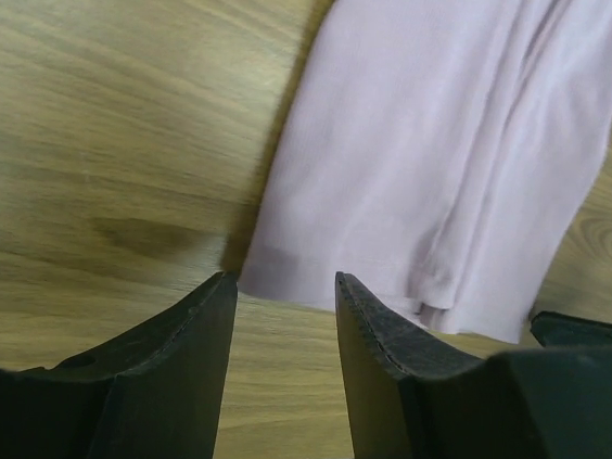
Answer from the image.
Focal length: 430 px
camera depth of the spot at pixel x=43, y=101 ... 13 cm.
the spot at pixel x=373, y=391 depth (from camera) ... 7 cm.
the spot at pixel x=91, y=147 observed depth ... 14 cm.
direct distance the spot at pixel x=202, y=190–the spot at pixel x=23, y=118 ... 6 cm.
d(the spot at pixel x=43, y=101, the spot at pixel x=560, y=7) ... 23 cm.
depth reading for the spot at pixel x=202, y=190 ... 16 cm.
